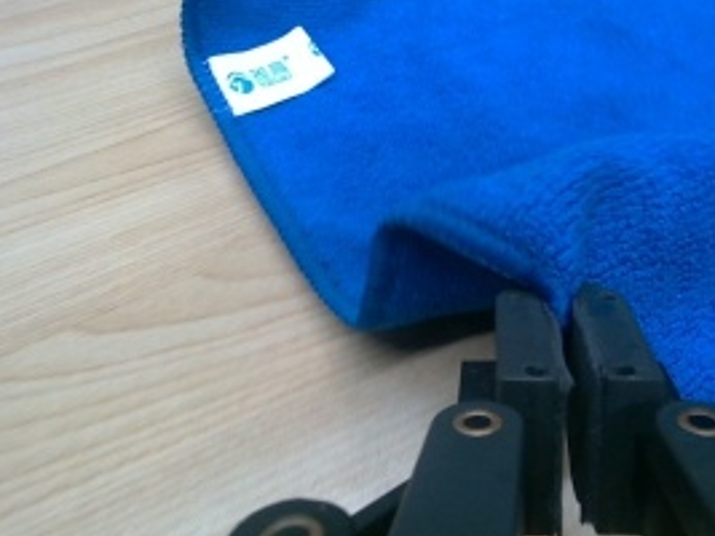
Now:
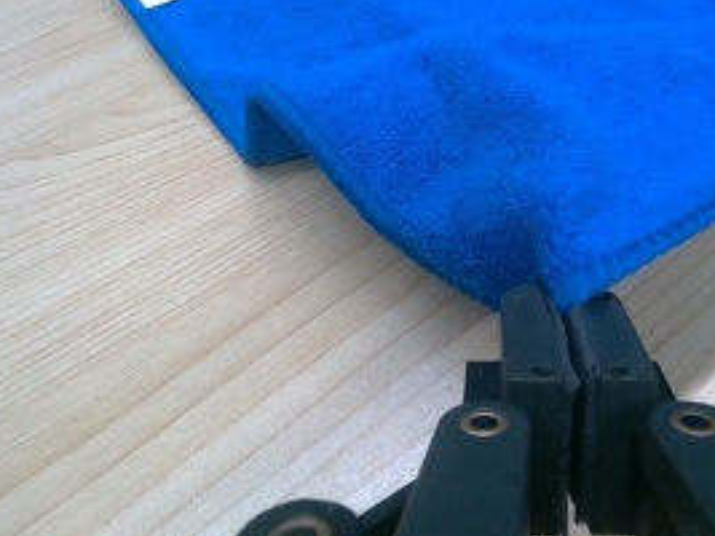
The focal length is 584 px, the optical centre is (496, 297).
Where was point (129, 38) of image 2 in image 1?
[220, 165]
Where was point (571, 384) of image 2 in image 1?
on the gripper
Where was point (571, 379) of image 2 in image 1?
on the gripper
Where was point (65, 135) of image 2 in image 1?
[137, 299]
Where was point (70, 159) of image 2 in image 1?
[142, 339]
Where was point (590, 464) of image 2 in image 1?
on the gripper
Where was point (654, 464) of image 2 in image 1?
on the gripper
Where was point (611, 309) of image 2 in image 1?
on the gripper
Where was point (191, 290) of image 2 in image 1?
out of view
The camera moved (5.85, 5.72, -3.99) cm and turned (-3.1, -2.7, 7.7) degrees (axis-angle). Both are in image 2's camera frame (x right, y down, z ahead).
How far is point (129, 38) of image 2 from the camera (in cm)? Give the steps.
Same point in image 1: (220, 165)
Lens distortion: small
With the camera's turn undone = (220, 165) rotated by (3.1, 2.7, -7.7) degrees = (233, 171)
Disparity in y = 171 − 38 = 133 px
Pixels from centre = 171 − 297 = -126 px
Depth = (focal length × move down − pixels from centre × move ahead) ÷ disparity = (584 × 5.72 − (-126) × (-3.99)) ÷ 133 = (3340.48 − 502.74) ÷ 133 = 2837.74 ÷ 133 = 21.3 cm
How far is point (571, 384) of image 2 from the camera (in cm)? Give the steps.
Same point in image 1: it moves with the camera, so can't triangulate
Depth by eye ≈ 8.0 cm
